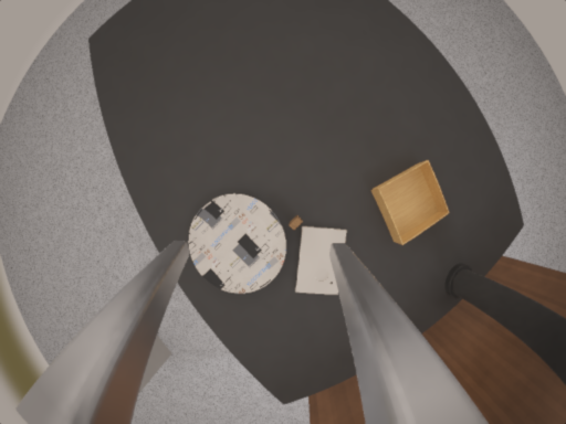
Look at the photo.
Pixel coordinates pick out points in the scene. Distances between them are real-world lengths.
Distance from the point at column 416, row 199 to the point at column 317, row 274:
26.8 cm
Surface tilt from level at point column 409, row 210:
0°
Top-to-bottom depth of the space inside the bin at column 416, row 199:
3.9 cm
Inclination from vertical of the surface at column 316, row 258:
90°
